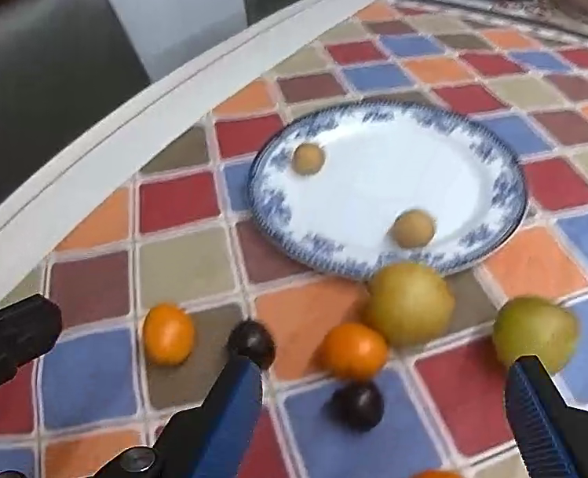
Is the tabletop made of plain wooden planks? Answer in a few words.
No, it's colourful square tiles.
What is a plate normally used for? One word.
Serving
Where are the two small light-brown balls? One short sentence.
They are on the oval dish.
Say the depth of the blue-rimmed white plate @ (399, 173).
about 0.385 m
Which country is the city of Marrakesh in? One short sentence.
Marrakesh is in Morocco.
